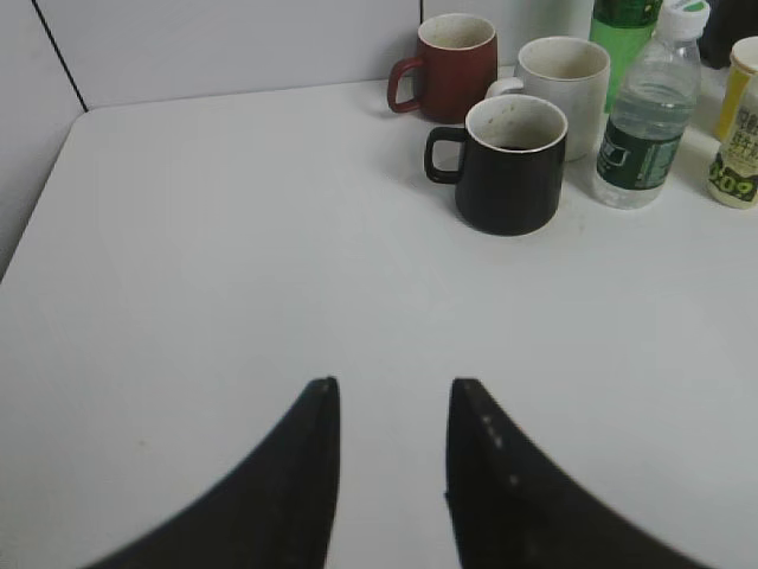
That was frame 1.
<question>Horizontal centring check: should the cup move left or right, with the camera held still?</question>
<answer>left</answer>
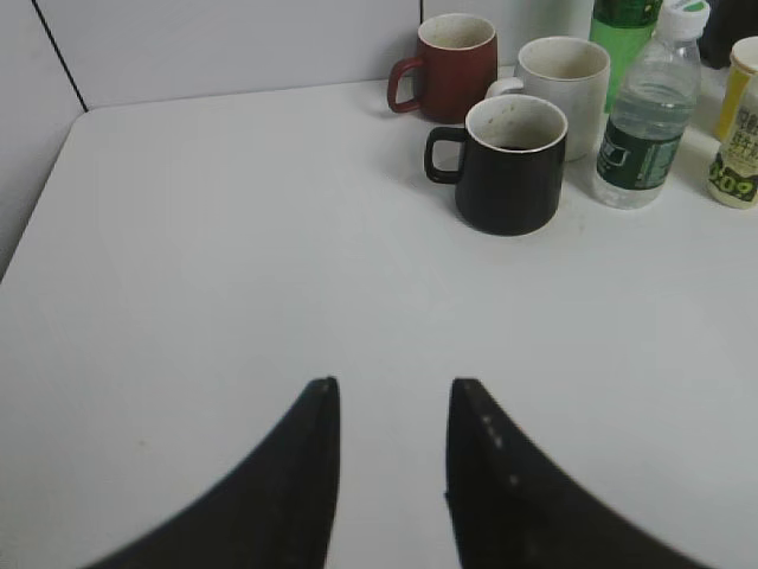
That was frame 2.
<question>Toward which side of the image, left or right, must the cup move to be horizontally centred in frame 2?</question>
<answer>left</answer>
